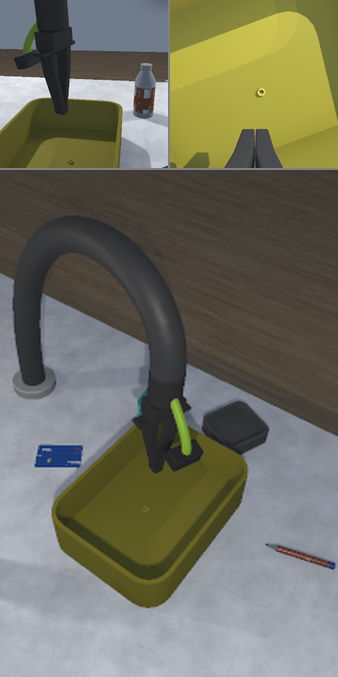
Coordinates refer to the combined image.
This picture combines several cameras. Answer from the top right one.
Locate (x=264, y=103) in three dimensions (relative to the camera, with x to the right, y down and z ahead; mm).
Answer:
(14, 27, 213)

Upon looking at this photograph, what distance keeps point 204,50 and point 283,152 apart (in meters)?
0.170

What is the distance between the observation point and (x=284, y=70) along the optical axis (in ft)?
0.664

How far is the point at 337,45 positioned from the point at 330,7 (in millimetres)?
47

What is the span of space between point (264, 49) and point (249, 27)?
31mm

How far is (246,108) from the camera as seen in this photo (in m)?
0.213

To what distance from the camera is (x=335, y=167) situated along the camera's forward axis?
17.0cm

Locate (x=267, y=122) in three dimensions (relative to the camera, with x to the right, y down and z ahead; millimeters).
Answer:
(19, 53, 221)

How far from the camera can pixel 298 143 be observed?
0.735 ft

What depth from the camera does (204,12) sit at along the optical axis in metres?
0.179

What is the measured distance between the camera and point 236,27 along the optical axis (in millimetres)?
186

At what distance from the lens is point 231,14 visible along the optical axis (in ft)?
0.596

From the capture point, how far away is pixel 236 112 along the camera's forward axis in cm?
21.4

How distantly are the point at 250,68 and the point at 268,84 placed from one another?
32 mm

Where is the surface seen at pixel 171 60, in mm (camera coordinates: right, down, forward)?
(-98, -28, 191)

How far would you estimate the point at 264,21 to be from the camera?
186mm
